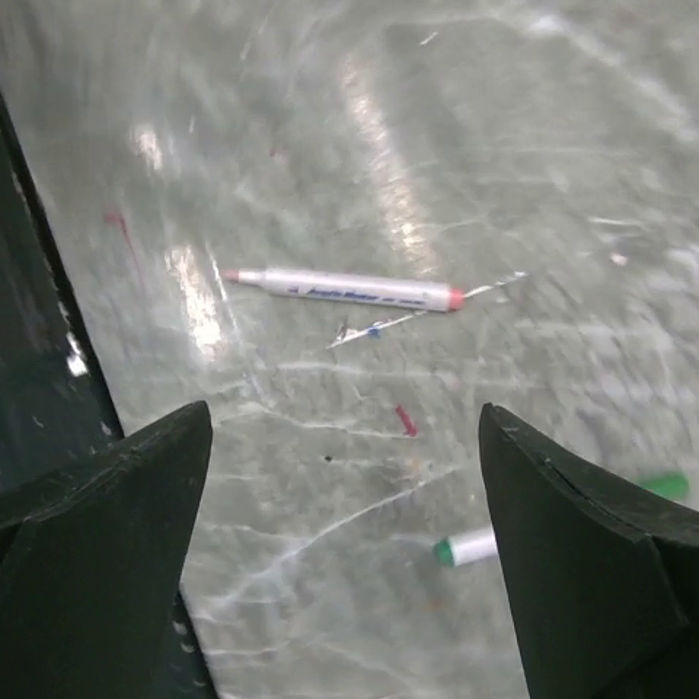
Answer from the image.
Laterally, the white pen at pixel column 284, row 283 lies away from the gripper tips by three centimetres left.
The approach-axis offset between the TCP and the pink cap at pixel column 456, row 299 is eleven centimetres.
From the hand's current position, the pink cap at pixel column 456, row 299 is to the right.
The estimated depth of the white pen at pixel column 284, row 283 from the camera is twenty-eight centimetres.
